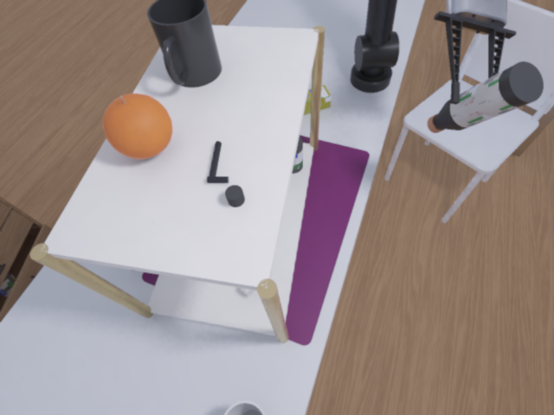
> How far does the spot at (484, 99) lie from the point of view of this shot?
Somewhere near 42.6 cm.
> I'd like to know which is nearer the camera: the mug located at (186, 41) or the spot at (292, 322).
The mug located at (186, 41) is closer.
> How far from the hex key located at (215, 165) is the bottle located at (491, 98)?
roughly 36.5 cm
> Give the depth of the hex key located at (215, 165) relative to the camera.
It's roughly 40.9 cm from the lens.
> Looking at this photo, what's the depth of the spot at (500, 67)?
Roughly 140.5 cm from the viewpoint.
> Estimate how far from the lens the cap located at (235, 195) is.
Somewhere near 37.2 cm.
